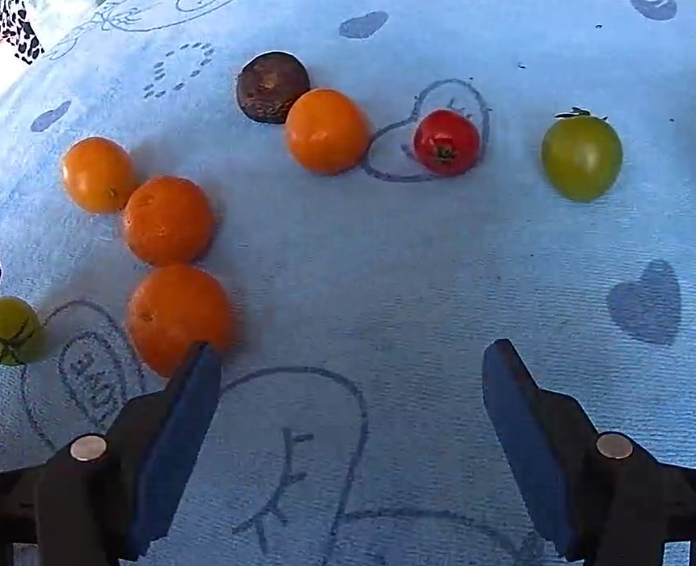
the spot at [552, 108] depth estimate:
8.9 inches
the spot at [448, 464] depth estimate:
5.7 inches
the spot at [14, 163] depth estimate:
11.0 inches
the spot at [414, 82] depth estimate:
10.0 inches
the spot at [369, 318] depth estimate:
7.0 inches
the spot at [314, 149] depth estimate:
8.3 inches
